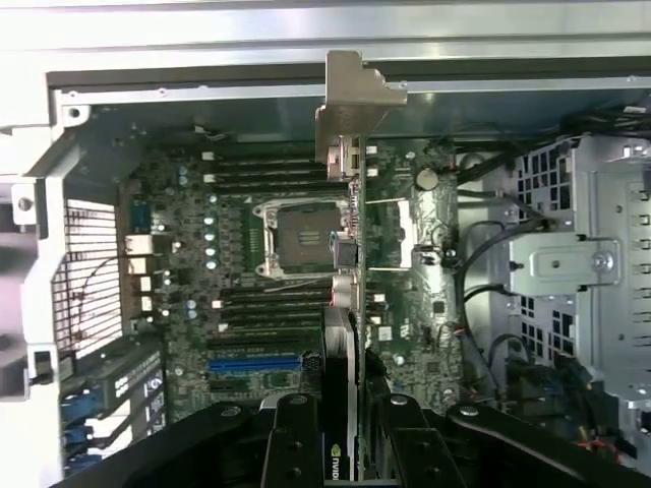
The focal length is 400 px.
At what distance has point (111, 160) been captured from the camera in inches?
11.26

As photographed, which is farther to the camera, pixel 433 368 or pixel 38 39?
pixel 433 368

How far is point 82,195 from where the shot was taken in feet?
0.941

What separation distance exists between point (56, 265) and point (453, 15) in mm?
275

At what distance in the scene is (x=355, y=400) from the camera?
13.2 cm

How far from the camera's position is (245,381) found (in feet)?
1.250

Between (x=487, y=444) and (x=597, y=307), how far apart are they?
27.9cm

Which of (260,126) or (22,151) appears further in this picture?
(260,126)

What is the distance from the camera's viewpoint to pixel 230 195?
0.375m

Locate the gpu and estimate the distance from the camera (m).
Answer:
[351,255], 0.148 m

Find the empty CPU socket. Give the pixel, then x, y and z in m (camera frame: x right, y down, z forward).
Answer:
(300,239), at (-0.023, -0.009, 0.377)

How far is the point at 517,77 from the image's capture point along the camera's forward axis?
0.233 meters

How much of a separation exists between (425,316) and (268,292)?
0.500ft

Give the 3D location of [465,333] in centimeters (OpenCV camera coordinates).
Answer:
(13.3, 8.1, 37.8)

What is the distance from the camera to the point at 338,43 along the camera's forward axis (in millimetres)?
229

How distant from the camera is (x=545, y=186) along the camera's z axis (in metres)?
0.344

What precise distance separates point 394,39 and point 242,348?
11.29 inches

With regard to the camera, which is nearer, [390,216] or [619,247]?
[619,247]

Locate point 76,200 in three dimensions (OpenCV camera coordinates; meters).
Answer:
(-0.175, -0.034, 0.280)
